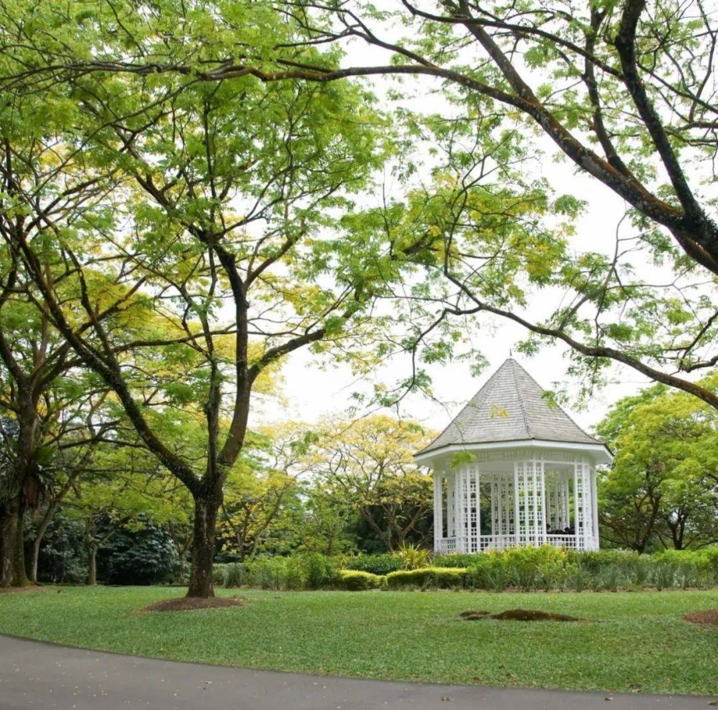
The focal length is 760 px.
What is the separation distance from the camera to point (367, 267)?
11266mm

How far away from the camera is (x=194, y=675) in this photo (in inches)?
278

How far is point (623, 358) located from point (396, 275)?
3549mm

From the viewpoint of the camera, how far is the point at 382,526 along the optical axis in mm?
30906

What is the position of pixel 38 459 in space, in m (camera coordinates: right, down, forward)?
(-7.52, 2.45, 17.92)

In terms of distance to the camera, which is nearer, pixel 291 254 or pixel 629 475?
pixel 291 254

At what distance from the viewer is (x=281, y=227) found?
38.2 feet

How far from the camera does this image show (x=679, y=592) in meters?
14.3

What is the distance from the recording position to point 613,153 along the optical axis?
333 inches

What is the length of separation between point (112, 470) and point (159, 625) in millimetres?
10108

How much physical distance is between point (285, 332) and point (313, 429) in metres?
14.1

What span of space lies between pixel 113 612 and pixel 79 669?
4.98 metres

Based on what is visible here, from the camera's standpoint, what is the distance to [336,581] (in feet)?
59.2

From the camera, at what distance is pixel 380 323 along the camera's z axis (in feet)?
42.3

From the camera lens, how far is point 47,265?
13.2m

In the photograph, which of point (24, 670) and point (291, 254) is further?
point (291, 254)

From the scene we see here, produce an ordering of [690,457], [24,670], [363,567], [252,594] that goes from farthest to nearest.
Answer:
[690,457], [363,567], [252,594], [24,670]

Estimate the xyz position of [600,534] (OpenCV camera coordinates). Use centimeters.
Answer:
(1059, 787, 3341)

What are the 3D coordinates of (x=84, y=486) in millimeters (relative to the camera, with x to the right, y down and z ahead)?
(-7773, 3731, 21609)

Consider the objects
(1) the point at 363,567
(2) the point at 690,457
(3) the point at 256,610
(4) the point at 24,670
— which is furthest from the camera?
(2) the point at 690,457

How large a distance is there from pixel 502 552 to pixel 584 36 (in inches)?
495

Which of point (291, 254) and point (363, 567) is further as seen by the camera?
point (363, 567)

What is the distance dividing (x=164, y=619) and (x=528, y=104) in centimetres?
848
